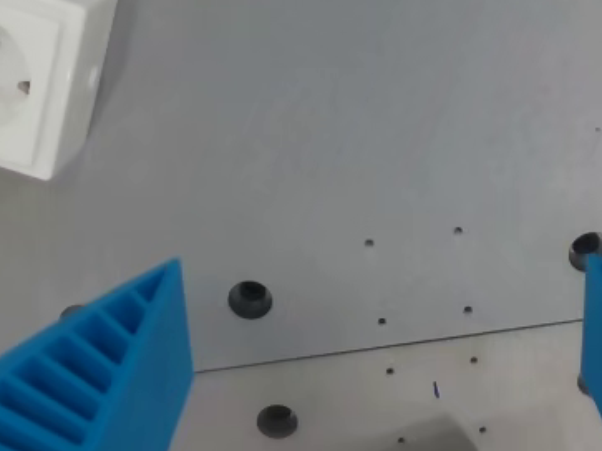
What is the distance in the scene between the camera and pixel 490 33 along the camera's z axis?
366mm

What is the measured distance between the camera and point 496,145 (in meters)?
0.38

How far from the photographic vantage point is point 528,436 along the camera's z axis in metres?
0.43

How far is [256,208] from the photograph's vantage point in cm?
39.9

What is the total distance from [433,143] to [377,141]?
2.2 centimetres

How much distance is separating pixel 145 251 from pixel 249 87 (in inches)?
3.19

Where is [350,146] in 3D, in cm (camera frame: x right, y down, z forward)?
(1.9, -3.0, 38.6)

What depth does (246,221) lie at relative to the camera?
40.1 cm

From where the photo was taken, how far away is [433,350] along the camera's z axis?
16.49 inches

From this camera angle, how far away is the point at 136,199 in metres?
0.40

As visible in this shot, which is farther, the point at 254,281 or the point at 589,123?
the point at 254,281

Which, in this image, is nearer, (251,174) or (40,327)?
(251,174)

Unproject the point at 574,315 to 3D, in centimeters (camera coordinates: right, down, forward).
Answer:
(11.4, 3.8, 40.9)

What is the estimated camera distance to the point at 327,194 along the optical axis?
0.40 m

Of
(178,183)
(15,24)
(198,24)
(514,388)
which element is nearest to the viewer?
(15,24)

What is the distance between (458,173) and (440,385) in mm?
97

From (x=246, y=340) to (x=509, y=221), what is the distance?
0.12 m

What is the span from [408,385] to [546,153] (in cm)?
11.7

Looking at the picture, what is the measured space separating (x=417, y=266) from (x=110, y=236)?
12.3cm

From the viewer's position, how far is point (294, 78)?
37.7 cm

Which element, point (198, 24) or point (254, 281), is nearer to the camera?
point (198, 24)

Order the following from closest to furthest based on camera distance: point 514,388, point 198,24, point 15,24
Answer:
point 15,24
point 198,24
point 514,388

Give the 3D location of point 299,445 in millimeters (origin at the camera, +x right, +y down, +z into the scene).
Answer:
(-1, 97, 441)
